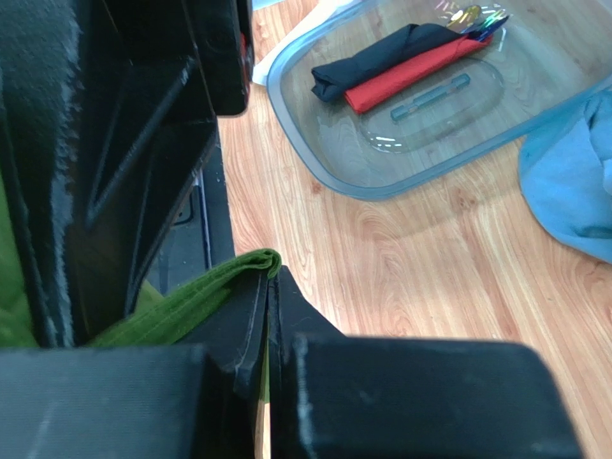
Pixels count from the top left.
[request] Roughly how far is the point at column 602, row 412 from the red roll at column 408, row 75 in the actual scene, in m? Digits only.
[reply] 0.398
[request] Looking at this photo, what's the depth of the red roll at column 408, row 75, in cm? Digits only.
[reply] 52.0
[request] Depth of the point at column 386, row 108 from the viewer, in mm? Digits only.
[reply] 536
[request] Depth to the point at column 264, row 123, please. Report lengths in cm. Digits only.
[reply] 56.8
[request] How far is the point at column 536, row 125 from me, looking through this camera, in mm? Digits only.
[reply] 440
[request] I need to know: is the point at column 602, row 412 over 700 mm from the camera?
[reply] No
